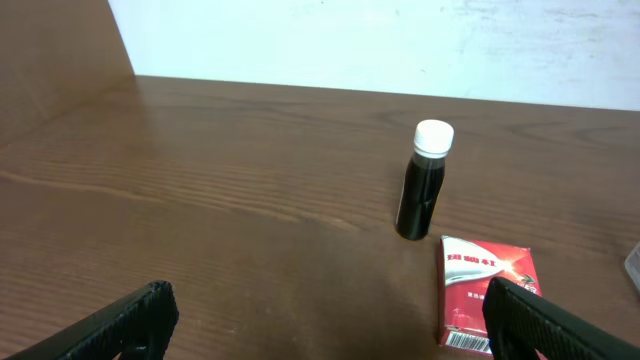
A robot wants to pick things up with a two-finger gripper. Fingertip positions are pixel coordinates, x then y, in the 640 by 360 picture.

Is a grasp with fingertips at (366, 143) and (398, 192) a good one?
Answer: No

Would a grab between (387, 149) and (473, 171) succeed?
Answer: Yes

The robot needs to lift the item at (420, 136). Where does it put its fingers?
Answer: [[398, 154], [459, 166]]

